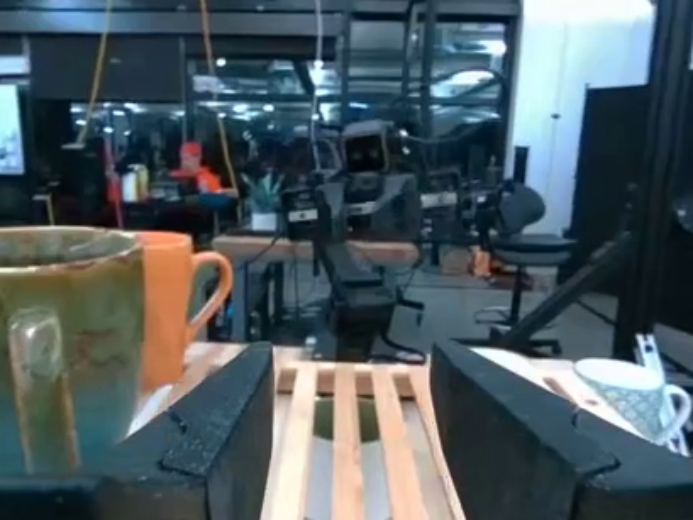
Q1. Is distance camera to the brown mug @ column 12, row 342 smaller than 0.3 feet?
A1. No

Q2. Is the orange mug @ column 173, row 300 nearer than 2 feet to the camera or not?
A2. Yes

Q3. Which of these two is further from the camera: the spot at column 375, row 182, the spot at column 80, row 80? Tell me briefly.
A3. The spot at column 80, row 80, by depth.

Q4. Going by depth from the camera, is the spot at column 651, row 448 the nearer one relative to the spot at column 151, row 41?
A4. Yes

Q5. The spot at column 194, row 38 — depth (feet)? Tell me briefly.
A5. It's roughly 14.4 feet from the lens.

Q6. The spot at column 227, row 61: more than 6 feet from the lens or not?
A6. Yes

